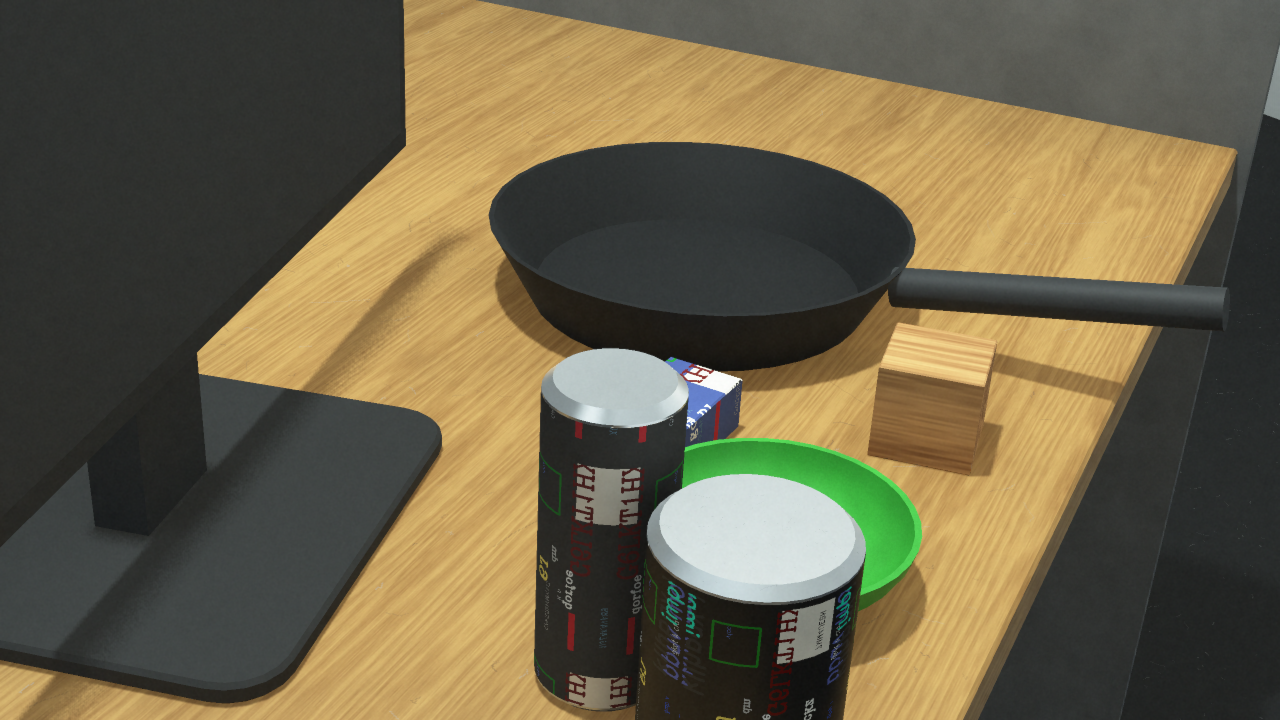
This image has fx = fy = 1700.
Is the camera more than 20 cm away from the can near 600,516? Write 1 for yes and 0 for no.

1

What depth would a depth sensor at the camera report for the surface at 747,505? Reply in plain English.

Estimated at 58 cm.

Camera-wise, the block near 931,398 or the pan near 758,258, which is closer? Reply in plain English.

the block

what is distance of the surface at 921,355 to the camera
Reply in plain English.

Estimated at 82 cm.

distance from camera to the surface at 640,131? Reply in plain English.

It's 120 cm away.

